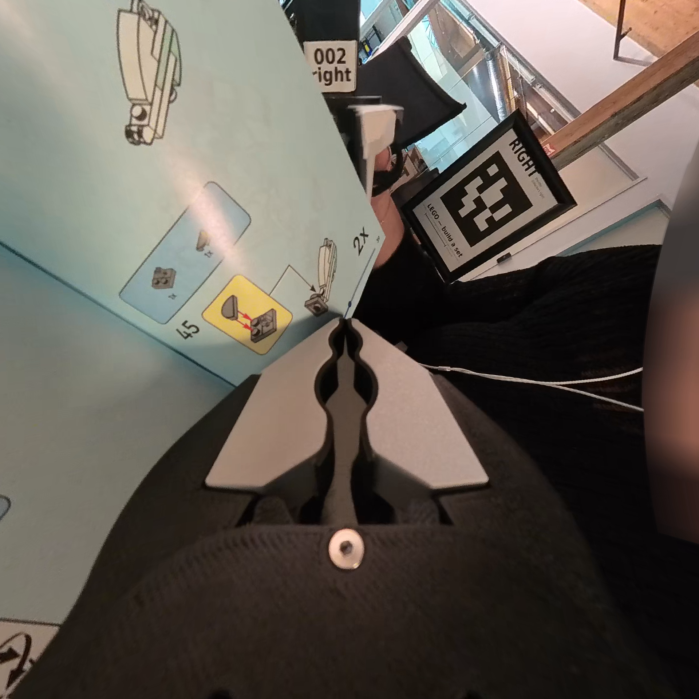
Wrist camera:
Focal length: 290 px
range to the marker at [488, 196]:
70 centimetres
pixel [248, 98] observed depth:
9 centimetres
pixel [384, 75] z distance from camera:
78 centimetres
Euclidean distance the light-blue instruction booklet at [151, 196] to the marker at [488, 196]:
79 centimetres
camera-to-light-blue instruction booklet at [151, 196] distance:
9 centimetres
pixel [504, 206] range from camera:
69 centimetres
